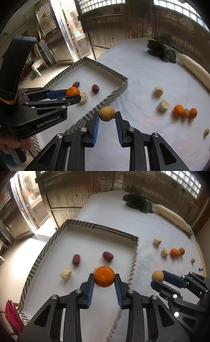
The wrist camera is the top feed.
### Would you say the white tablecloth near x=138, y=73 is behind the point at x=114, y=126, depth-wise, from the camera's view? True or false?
true

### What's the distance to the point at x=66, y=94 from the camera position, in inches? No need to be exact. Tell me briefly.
The point at x=66, y=94 sits 6in from the camera.

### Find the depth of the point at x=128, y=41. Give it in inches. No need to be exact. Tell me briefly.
The point at x=128, y=41 appears at a camera distance of 17in.

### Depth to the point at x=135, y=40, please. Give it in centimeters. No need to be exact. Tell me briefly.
The point at x=135, y=40 has a depth from the camera of 43cm.

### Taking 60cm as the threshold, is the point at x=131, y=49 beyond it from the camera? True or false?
false

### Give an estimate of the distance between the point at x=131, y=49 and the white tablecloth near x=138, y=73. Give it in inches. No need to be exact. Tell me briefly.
distance from the point at x=131, y=49 to the white tablecloth near x=138, y=73 is roughly 8in

